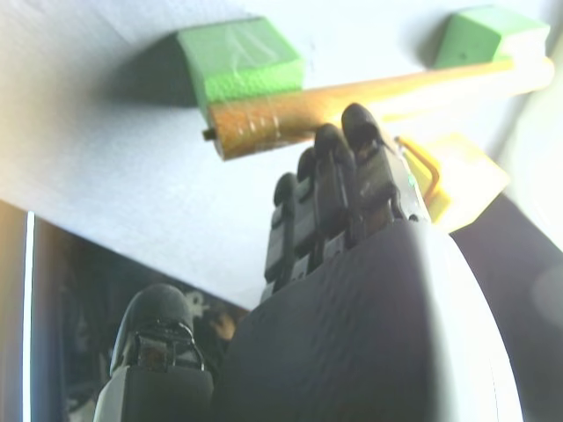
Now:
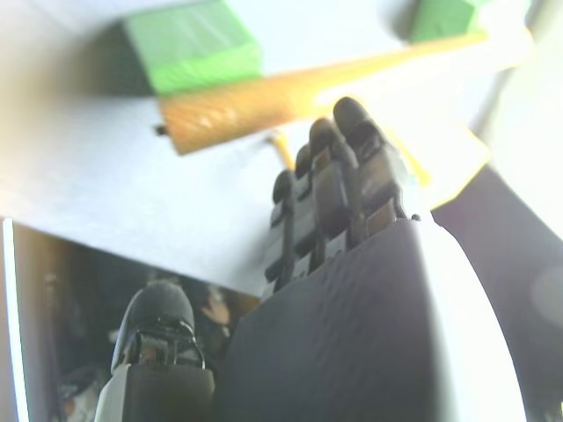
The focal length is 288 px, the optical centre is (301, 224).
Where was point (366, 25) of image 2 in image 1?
[395, 50]
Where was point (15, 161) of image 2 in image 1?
[59, 161]
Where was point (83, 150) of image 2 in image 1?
[123, 155]
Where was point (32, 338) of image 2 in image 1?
[43, 345]
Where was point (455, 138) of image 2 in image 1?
[475, 162]
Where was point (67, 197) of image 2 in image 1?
[101, 200]
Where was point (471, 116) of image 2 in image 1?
[488, 143]
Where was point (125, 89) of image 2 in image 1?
[170, 99]
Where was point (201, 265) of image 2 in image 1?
[217, 279]
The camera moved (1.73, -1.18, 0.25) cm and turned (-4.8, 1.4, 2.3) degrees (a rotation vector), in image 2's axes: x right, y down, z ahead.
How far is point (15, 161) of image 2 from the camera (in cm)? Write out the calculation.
In image 1: (59, 161)
Lens distortion: too large to triangulate
Depth ≈ 20.8 cm
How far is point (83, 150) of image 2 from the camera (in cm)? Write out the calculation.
In image 1: (123, 155)
Lens distortion: small
With the camera's turn undone = (123, 155) rotated by (4.8, -1.4, -2.3) degrees = (106, 135)
Parallax in x = 106 − 83 = 23 px
Pixels from centre = 106 − 301 = -195 px
Depth = (focal length × move right − pixels from centre × move ahead) / parallax = (288 × 1.73 − (-195) × 0.25) / 23 = (498.24 − (-48.75)) / 23 = 546.99 / 23 = 23.8 cm
